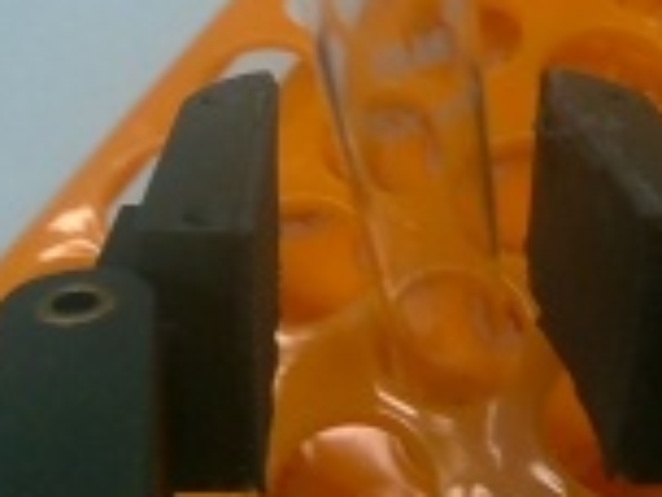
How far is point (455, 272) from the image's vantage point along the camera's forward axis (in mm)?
118

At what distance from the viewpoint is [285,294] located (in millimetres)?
123

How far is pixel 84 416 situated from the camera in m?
0.060

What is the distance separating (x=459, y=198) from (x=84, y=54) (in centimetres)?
13.8

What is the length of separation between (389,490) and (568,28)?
0.072 m

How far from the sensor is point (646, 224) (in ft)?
0.240

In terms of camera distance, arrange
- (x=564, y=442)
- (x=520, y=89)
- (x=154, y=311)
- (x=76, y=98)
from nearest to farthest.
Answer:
(x=154, y=311) → (x=564, y=442) → (x=520, y=89) → (x=76, y=98)

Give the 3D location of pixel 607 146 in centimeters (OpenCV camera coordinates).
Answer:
(2.5, -0.9, 8.4)

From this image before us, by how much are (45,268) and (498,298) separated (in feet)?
0.186

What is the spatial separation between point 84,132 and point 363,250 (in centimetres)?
11.0

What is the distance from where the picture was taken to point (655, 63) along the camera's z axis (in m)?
0.131

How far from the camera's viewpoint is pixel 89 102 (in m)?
0.215

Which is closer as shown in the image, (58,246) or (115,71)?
(58,246)

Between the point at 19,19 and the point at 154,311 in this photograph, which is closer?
the point at 154,311

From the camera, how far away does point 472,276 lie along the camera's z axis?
4.65 inches

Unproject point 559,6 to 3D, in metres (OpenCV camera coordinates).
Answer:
(0.034, -0.036, 0.140)

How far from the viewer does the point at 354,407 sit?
112mm

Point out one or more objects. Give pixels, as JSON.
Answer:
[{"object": "glass tube", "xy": [389, 32]}]
